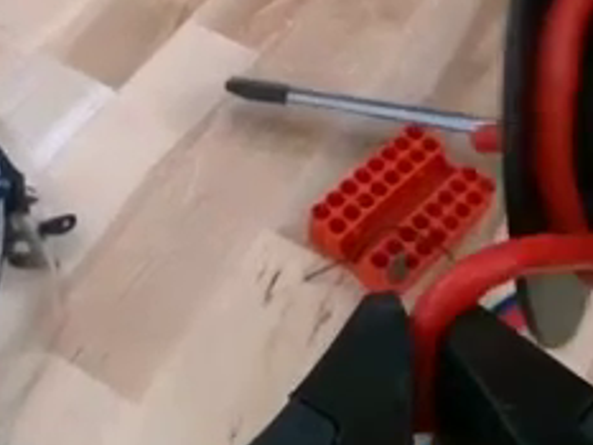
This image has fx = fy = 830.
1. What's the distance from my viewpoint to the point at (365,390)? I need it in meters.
Roughly 0.075 meters.
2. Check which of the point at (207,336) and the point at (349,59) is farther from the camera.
Looks like the point at (349,59).
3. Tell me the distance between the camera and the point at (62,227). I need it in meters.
Estimated at 0.306 meters.
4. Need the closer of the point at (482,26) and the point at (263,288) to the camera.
Looks like the point at (263,288).
